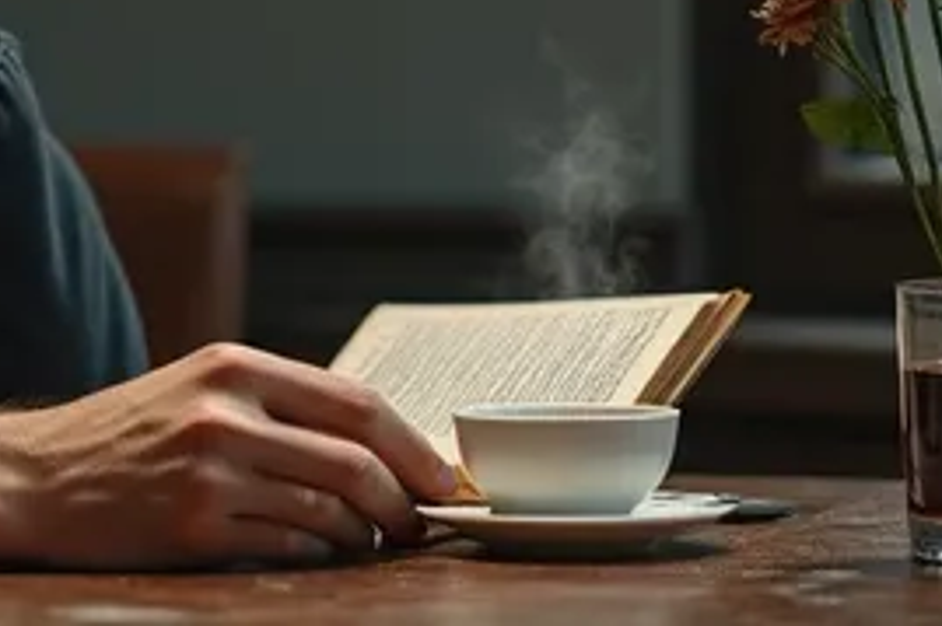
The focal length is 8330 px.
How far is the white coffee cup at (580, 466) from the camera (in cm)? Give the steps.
Endpoints: (460, 459), (672, 459)
Actual span ≈ 7.4 cm
Span in pixels = 672 − 460 = 212 px
Depth = focal length × actual span ÷ span in pixels = 8330 × 7.4 ÷ 212 = 290.8 cm
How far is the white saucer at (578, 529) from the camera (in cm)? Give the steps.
Endpoints: (431, 529), (732, 511)
Actual span ≈ 10.5 cm
Span in pixels = √((732 − 431)² + (529 − 511)²) = 302 px
Depth = focal length × actual span ÷ span in pixels = 8330 × 10.5 ÷ 302 = 289.6 cm
